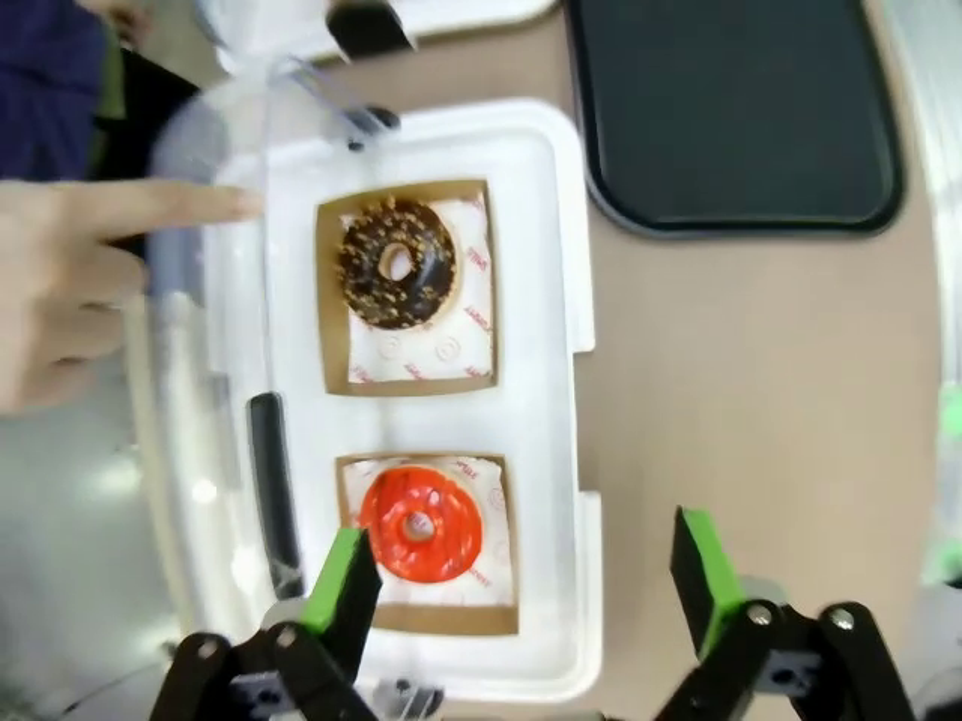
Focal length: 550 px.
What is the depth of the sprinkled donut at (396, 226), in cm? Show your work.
Actual size ≈ 9.4 cm
Opposite edges: (397, 199), (397, 329)
Size in pixels = 329 - 199 = 130 px
Depth = focal length · actual size / size in pixels = 550 · 9.4 / 130 = 39.8 cm
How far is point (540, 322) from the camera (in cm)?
38.8
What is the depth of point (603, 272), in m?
0.382
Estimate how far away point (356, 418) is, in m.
0.418
